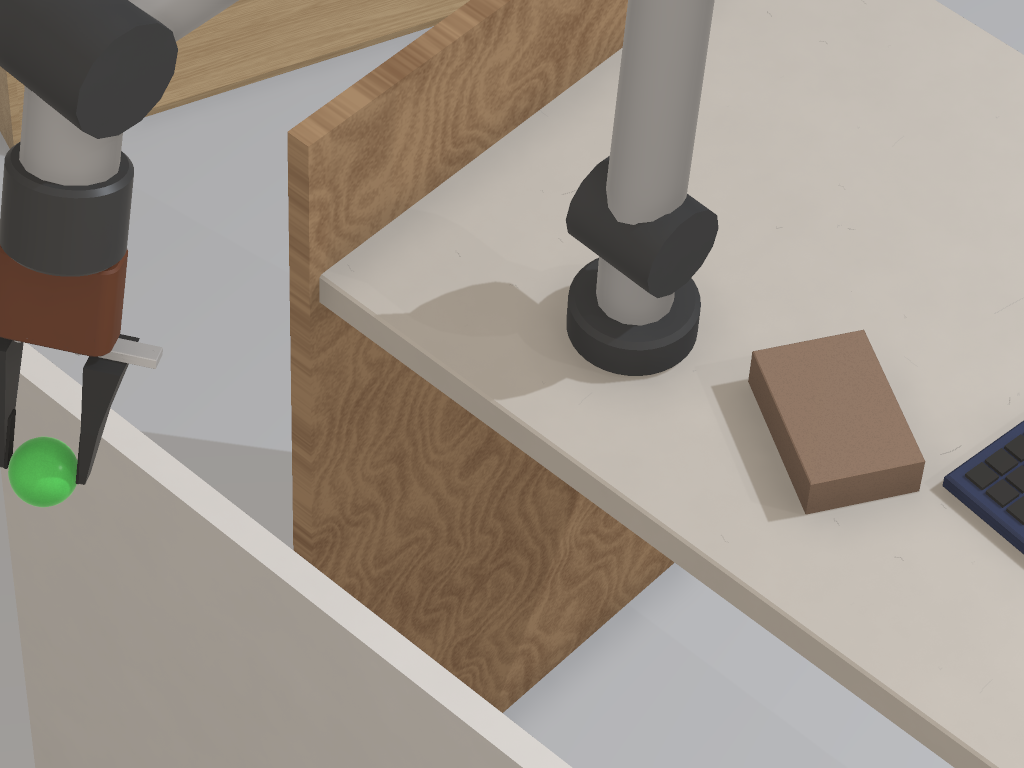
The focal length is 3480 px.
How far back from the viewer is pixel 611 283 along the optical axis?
235.1 cm

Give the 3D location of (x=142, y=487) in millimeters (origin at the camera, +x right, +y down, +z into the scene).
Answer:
(-229, 64, 2158)

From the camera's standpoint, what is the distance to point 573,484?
92.78 inches

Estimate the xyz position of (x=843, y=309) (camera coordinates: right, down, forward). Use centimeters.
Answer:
(23.2, -5.2, 243.7)

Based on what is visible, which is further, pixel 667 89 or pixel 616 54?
pixel 616 54

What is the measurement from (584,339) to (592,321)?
0.047ft

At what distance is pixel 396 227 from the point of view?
2.47 metres

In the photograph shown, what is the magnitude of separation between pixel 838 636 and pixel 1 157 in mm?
1557

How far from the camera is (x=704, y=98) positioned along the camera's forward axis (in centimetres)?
256.7

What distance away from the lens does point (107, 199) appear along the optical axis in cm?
183.6

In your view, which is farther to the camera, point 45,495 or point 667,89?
point 667,89

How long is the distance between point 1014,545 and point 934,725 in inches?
6.16

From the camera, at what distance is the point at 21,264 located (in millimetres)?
1855

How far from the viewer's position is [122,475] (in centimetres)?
216.9

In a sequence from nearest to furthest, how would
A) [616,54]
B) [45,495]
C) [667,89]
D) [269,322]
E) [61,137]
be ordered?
[61,137], [45,495], [667,89], [616,54], [269,322]

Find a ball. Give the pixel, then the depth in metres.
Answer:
(43, 471), 1.939 metres

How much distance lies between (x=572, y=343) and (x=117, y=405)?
3.443 ft

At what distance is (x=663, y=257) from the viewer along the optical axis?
7.544 ft
